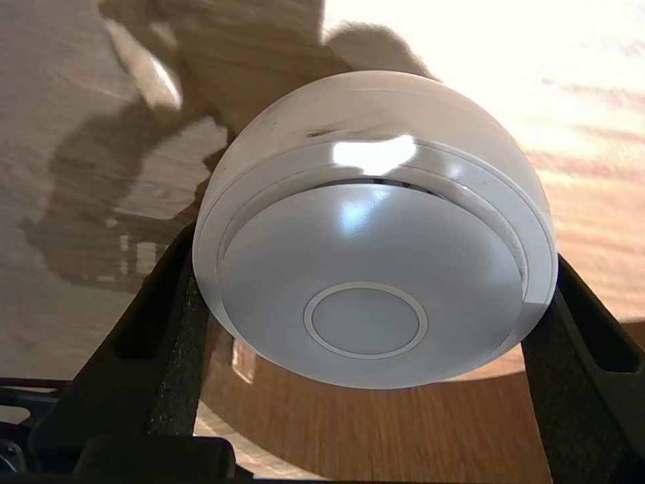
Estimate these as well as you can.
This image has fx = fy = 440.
Could you estimate how far the spot at <554, 155> is from the camera?
A. 9.6 cm
B. 18.4 cm
B
Report the depth value at the spot at <580, 167>.
A. 18.6 cm
B. 11.6 cm
A
Find the depth of the spot at <601, 54>.
A. 4.1 cm
B. 10.2 cm
C. 16.2 cm
D. 6.5 cm
C
How much larger is the depth of the spot at <578, 214> than that of the spot at <613, 79>?
A. 1.4 cm
B. 3.0 cm
C. 0.6 cm
B
Estimate the true distance between the spot at <593, 40> and the spot at <580, 167>.
A. 7.8 cm
B. 5.0 cm
B
What's the camera depth reading for the spot at <593, 40>?
A. 115.3 cm
B. 59.7 cm
C. 30.9 cm
D. 16.0 cm
D
Depth estimate for the spot at <586, 21>, please.
A. 46.6 cm
B. 15.8 cm
C. 22.7 cm
D. 32.5 cm
B
